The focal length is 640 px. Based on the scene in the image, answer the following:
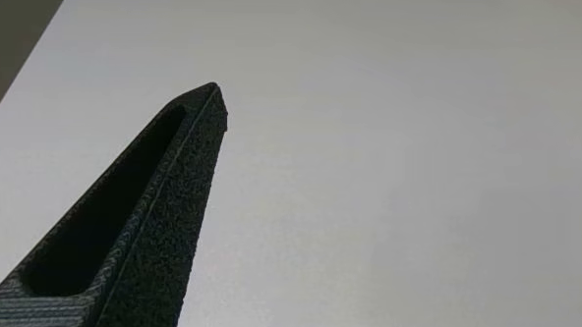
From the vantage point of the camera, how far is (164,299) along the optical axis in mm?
101

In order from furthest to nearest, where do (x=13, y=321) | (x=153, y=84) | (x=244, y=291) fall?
(x=153, y=84) > (x=244, y=291) > (x=13, y=321)

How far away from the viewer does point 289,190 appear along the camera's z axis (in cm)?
37.6

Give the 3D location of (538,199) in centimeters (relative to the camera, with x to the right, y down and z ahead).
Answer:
(13.6, 2.1, 33.4)

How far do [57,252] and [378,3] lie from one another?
16.55 inches

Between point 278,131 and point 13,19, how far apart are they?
623 millimetres

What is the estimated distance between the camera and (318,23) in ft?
1.560

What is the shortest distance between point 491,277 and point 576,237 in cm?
5.2

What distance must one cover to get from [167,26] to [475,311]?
1.074 ft

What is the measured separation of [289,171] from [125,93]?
0.145 meters

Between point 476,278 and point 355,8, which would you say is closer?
point 476,278

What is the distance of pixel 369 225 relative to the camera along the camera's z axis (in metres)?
0.347

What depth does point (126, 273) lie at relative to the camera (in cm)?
8.9

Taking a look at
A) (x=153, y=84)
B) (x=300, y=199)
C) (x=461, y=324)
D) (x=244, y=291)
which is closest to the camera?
(x=461, y=324)

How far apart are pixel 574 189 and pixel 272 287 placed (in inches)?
6.77

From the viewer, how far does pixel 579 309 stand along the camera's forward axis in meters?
0.289

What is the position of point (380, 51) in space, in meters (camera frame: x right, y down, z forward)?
(0.064, -0.079, 0.440)

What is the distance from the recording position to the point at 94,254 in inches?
3.61

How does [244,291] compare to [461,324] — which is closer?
[461,324]

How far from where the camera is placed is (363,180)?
369 mm

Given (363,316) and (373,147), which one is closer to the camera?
(363,316)

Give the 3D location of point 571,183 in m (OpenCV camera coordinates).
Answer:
(0.158, 0.012, 0.337)

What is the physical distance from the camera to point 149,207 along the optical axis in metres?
0.096
